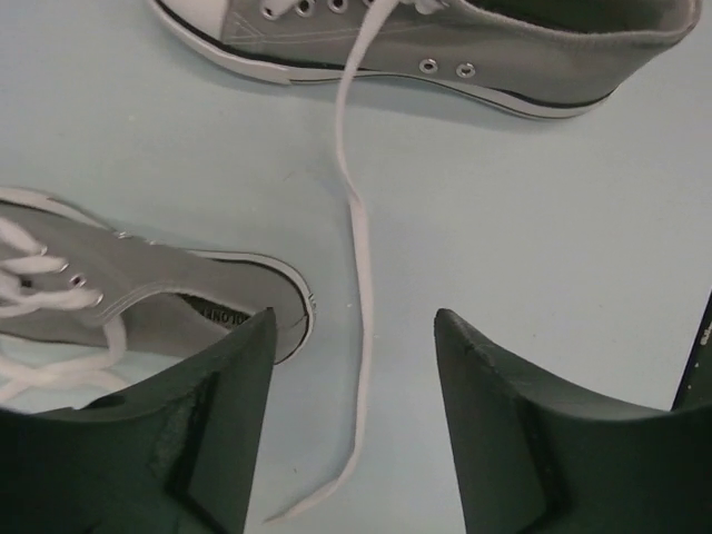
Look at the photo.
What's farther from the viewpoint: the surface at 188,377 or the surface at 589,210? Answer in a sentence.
Of the surface at 188,377 and the surface at 589,210, the one with the larger depth is the surface at 589,210.
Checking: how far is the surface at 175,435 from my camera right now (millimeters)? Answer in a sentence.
From where the picture was taken, the surface at 175,435 is about 68 millimetres away.
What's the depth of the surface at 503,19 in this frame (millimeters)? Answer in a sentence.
Looking through the camera, the surface at 503,19 is about 183 millimetres away.
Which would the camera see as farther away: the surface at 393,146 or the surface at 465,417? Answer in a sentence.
As for the surface at 393,146 and the surface at 465,417, the farther away is the surface at 393,146.
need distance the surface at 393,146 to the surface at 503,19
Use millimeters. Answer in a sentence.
Measured in 3D, the distance from the surface at 393,146 to the surface at 503,19 is 90 millimetres.
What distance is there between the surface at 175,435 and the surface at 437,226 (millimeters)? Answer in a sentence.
The distance from the surface at 175,435 to the surface at 437,226 is 213 millimetres.
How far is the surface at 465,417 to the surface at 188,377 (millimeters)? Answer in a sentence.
The 3D distance between the surface at 465,417 and the surface at 188,377 comes to 67 millimetres.
